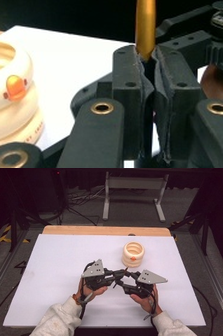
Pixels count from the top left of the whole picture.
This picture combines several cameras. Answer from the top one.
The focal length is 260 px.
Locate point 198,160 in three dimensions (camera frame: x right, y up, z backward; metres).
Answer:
(0.027, -0.024, -0.081)

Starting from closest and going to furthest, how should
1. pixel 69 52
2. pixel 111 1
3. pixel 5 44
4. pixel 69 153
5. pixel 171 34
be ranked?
1. pixel 69 153
2. pixel 171 34
3. pixel 5 44
4. pixel 69 52
5. pixel 111 1

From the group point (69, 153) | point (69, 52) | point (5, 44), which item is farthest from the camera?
point (69, 52)

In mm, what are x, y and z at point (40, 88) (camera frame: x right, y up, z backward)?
(-100, -7, -378)

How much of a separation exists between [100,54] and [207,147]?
1.302 ft

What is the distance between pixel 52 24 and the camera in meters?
1.064

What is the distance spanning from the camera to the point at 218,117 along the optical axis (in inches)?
2.76

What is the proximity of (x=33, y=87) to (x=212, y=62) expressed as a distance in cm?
18.1

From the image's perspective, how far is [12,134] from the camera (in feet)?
0.838

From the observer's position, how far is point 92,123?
69 mm

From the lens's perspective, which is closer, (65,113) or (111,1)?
(65,113)

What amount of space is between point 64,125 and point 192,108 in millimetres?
251

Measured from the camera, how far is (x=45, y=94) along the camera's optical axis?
365mm

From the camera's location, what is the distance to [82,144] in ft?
0.204

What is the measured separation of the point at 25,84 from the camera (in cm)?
24.1

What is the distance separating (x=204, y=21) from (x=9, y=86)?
0.164m

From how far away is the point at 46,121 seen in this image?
32.1cm

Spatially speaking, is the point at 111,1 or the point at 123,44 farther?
the point at 111,1

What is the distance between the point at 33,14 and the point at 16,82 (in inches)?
36.96

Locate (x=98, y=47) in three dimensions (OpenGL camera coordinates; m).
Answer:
(-0.023, 0.066, -0.479)

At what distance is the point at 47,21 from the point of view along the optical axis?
3.504 feet

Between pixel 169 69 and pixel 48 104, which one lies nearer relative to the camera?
pixel 169 69
